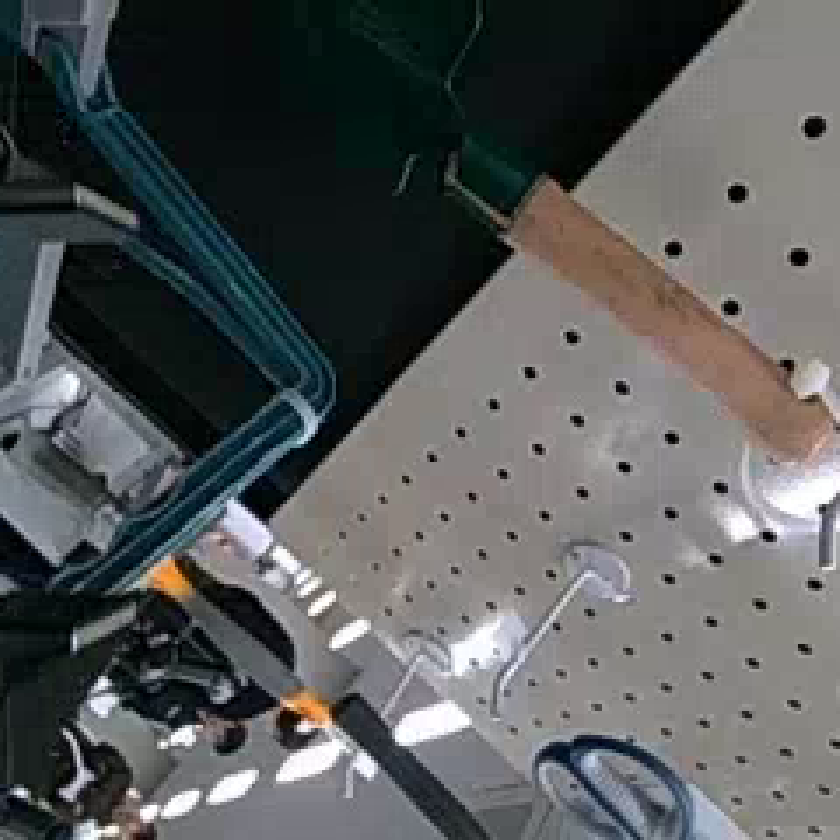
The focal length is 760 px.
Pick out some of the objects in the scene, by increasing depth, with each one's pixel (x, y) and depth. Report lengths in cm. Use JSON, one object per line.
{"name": "wooden handle tool", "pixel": [544, 222], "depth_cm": 17.2}
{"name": "white pegboard hook", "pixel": [600, 572], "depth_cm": 37.2}
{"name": "white pegboard hook", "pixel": [418, 645], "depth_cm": 50.7}

